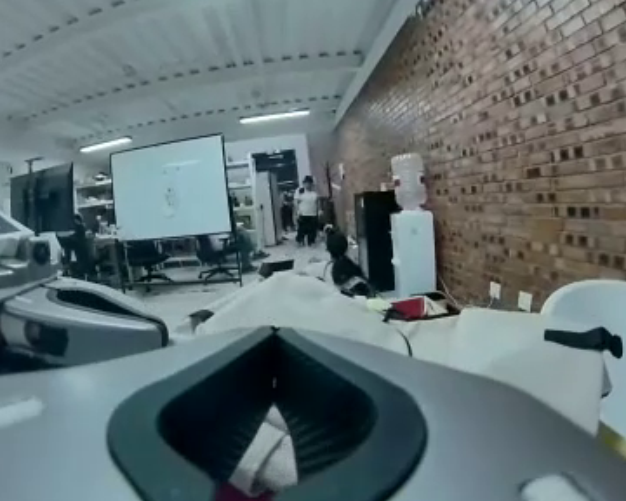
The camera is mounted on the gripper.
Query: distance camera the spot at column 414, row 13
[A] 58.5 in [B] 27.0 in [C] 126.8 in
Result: A
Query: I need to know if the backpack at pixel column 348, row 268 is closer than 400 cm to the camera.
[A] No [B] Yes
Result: B
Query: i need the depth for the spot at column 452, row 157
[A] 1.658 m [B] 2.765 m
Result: A
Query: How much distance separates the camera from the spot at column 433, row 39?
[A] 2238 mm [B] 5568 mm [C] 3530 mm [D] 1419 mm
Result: D
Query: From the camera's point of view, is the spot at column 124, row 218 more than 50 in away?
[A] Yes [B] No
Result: A
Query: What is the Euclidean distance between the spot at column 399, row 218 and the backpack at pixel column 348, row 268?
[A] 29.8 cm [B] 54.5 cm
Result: B
